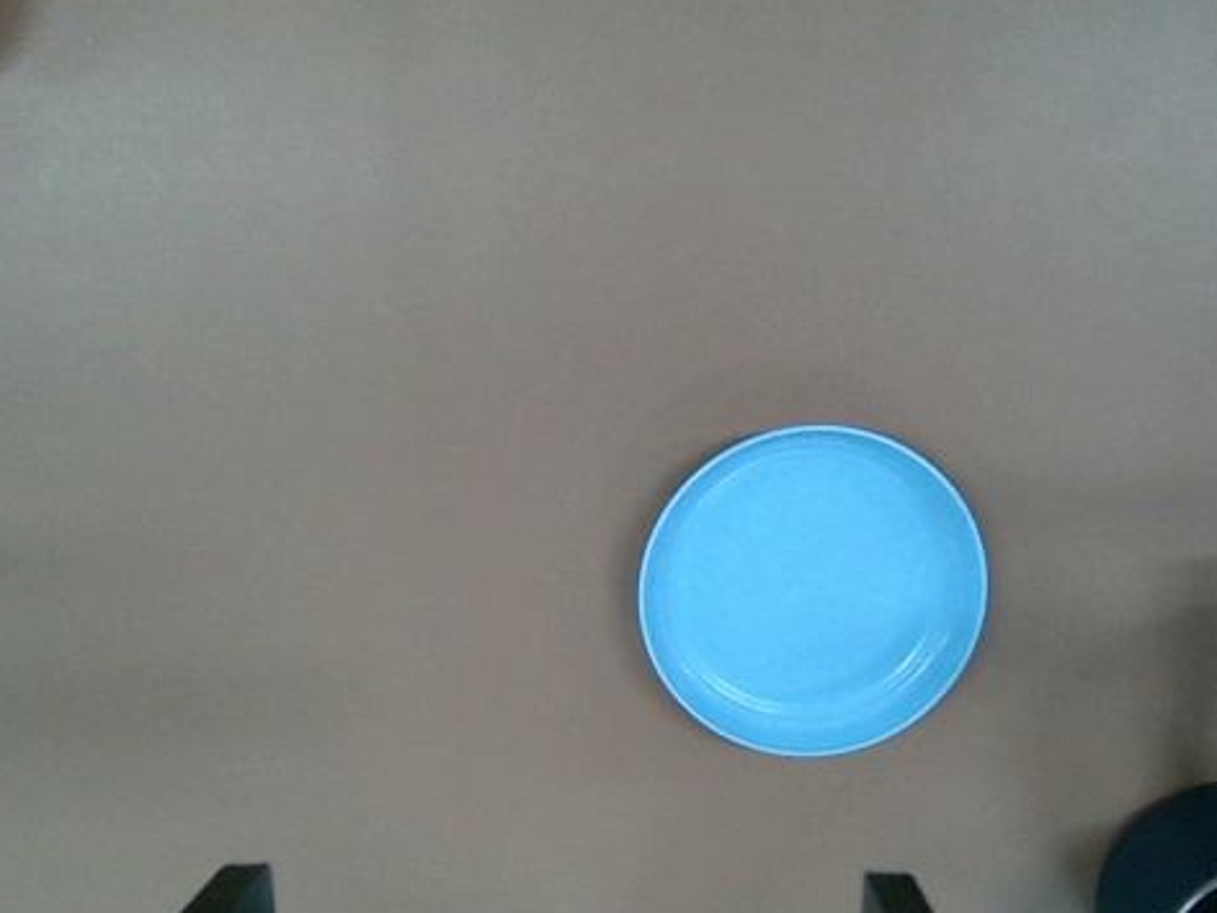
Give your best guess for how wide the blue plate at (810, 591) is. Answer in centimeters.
It's about 19.9 cm across.
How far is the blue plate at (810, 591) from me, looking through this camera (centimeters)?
58.6 cm or so.
